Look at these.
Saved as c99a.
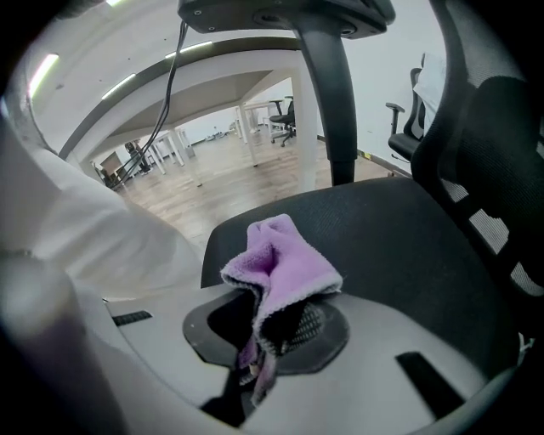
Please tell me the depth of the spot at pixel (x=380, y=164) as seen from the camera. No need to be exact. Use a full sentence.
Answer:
The scene depth at the spot at pixel (x=380, y=164) is 1132 mm.
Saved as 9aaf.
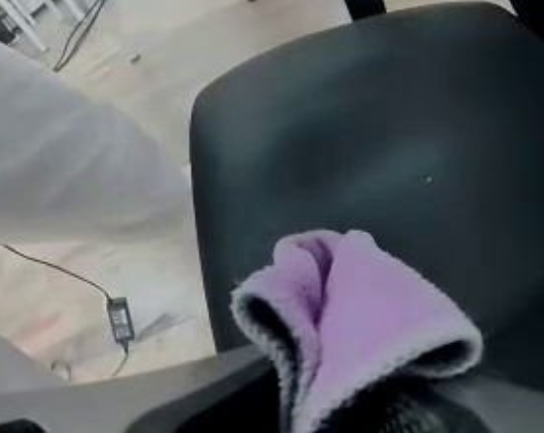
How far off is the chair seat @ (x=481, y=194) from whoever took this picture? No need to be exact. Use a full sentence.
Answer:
Along the camera's viewing axis, the chair seat @ (x=481, y=194) is 195 mm out.
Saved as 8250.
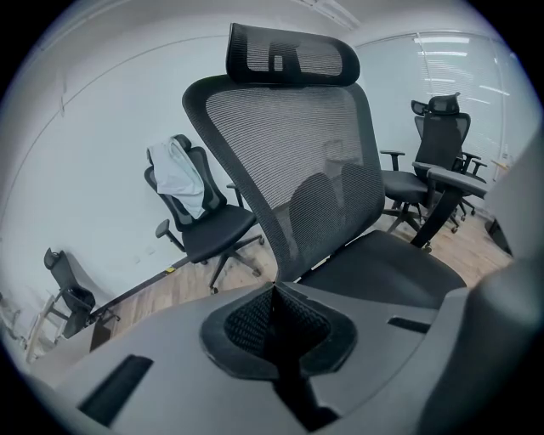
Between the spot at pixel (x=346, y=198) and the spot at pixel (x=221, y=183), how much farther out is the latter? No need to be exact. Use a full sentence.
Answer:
Subtracting the depth of the spot at pixel (x=346, y=198) from that of the spot at pixel (x=221, y=183) gives 750 mm.
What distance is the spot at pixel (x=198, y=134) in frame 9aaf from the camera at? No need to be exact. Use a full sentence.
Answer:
The depth of the spot at pixel (x=198, y=134) in frame 9aaf is 313 mm.
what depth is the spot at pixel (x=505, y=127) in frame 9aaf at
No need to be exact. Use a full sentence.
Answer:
From the lens, the spot at pixel (x=505, y=127) in frame 9aaf is about 208 mm away.
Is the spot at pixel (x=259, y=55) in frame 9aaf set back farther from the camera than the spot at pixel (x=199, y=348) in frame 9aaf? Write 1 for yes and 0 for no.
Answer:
0
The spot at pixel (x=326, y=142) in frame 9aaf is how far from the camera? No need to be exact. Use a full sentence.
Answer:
The z-distance from the camera to the spot at pixel (x=326, y=142) in frame 9aaf is 252 mm.
